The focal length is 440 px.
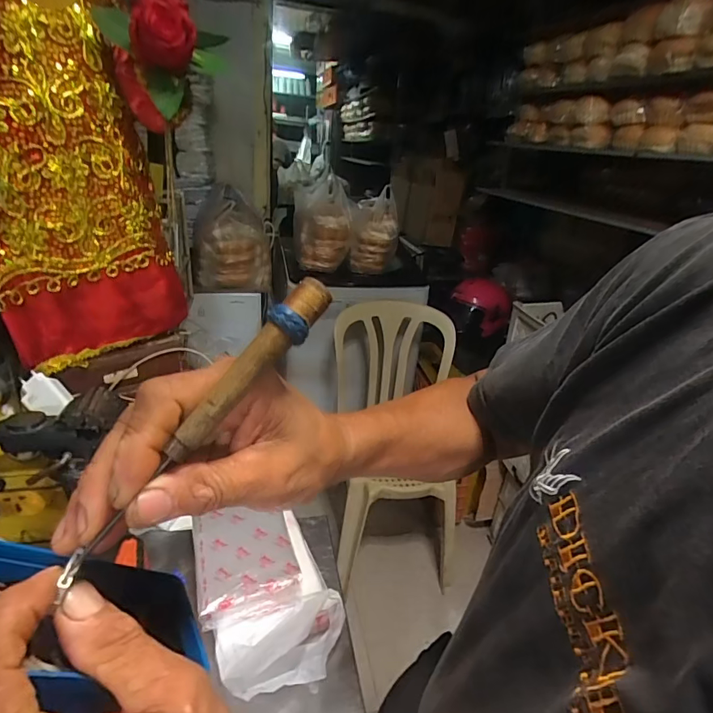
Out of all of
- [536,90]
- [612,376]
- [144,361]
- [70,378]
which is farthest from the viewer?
[536,90]

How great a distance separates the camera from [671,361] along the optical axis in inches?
8.22

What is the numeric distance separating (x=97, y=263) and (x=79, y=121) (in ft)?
0.60

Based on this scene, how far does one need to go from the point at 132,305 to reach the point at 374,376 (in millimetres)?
1152

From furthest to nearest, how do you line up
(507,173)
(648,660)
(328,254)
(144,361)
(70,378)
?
1. (328,254)
2. (507,173)
3. (144,361)
4. (70,378)
5. (648,660)

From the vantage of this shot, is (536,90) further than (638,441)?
Yes

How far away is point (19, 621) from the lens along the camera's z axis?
0.475ft

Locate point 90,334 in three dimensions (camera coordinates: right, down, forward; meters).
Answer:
(-0.414, -0.034, 0.680)

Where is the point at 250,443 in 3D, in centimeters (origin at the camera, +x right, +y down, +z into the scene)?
(-5.0, 4.1, 20.5)

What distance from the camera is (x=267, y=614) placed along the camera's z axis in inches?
21.33

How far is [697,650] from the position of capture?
0.15m

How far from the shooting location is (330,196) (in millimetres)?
1573

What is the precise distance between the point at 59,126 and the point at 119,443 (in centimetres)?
58.5

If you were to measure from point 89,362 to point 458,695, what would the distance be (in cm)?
63.4

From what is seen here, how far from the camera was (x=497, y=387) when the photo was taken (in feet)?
1.10

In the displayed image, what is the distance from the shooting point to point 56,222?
586 millimetres

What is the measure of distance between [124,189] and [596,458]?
2.211ft

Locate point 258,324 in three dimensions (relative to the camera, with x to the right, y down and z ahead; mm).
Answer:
(-380, -125, 1695)

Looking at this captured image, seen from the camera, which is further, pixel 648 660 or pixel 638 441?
pixel 638 441

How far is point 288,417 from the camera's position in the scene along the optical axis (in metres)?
0.21

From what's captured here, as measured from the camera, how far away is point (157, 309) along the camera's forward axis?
2.379 ft

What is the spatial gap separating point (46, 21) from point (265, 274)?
1144 mm
